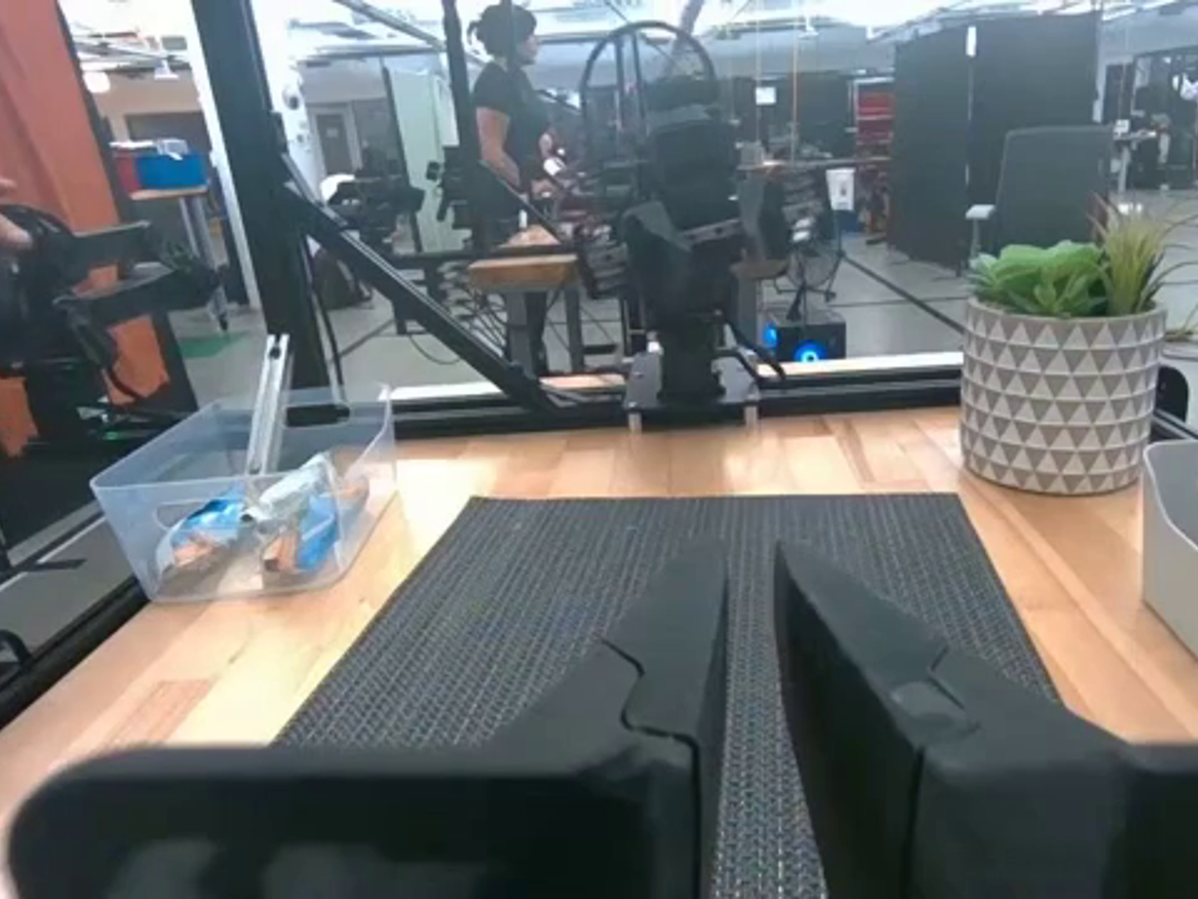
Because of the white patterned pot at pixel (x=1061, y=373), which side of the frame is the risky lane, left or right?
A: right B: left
A
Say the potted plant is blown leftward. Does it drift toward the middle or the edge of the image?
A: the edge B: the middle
B
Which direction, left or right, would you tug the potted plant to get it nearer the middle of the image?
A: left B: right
A
